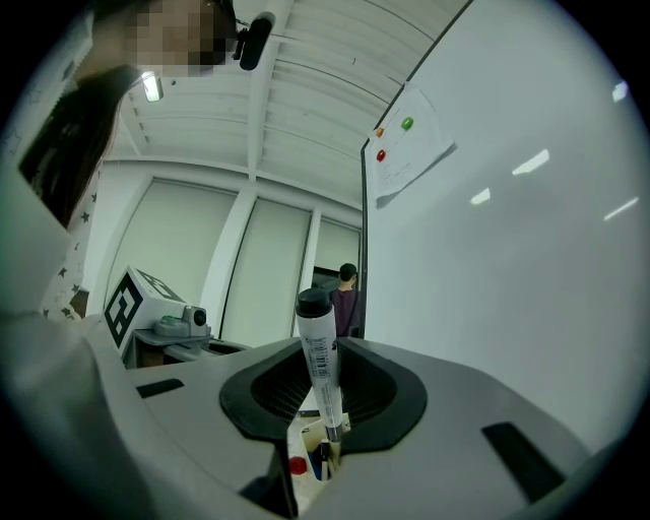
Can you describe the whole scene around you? I'm in a bright room with a white ceiling and tall covered windows, and my gripper is holding a marker next to a whiteboard that has a sheet of paper pinned up with colored magnets. A person with long dark hair is close by on the left, and someone in a dark purple top stands in the background. A white cube with black square patterns is also on the left.
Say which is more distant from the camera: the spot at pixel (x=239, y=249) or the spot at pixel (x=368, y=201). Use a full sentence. Checking the spot at pixel (x=239, y=249) against the spot at pixel (x=368, y=201), the farther from the camera turns out to be the spot at pixel (x=239, y=249).
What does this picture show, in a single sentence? A white marker with a black cap is held upright in my gripper beside a large whiteboard, with people in the room around it.
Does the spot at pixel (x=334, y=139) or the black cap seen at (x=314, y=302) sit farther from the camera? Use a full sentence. When the spot at pixel (x=334, y=139) and the black cap seen at (x=314, y=302) are compared by camera distance, the farther is the spot at pixel (x=334, y=139).
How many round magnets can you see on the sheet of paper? Three magnets.
